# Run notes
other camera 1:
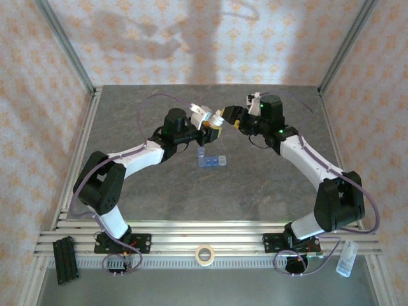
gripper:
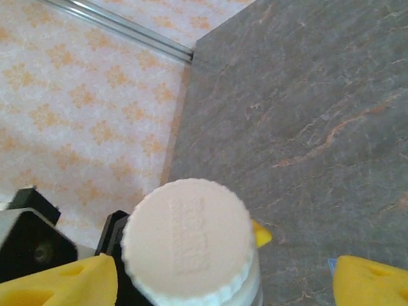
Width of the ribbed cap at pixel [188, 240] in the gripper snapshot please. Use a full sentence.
Measured across, the ribbed cap at pixel [188, 240] in the gripper snapshot comes to 1.6in.

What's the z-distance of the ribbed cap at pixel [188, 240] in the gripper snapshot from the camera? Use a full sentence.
The estimated depth of the ribbed cap at pixel [188, 240] in the gripper snapshot from the camera is 3.7in.

